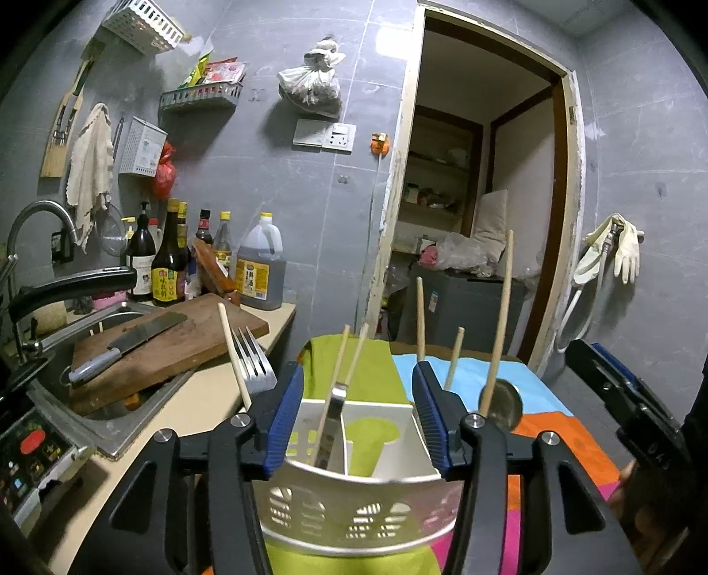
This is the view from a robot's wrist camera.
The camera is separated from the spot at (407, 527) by 0.14 metres.
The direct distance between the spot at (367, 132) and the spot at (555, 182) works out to 0.81 metres.
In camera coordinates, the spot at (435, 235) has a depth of 2.05 metres.
